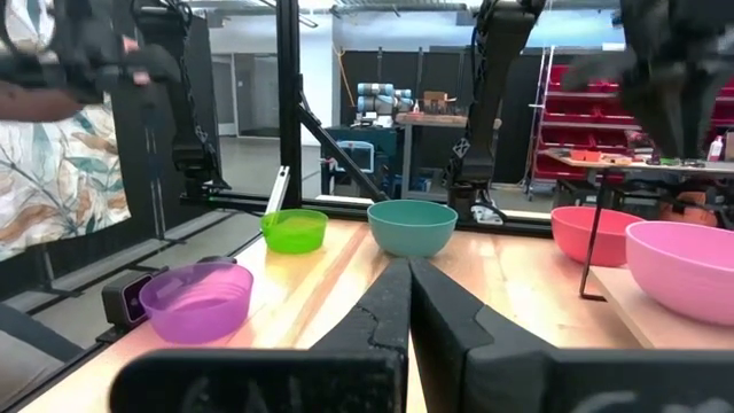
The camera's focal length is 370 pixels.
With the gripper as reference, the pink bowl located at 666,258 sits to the right.
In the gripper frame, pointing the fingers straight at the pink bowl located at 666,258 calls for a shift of 27cm to the right and 11cm down.
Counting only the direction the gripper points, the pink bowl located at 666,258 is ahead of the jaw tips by 21cm.
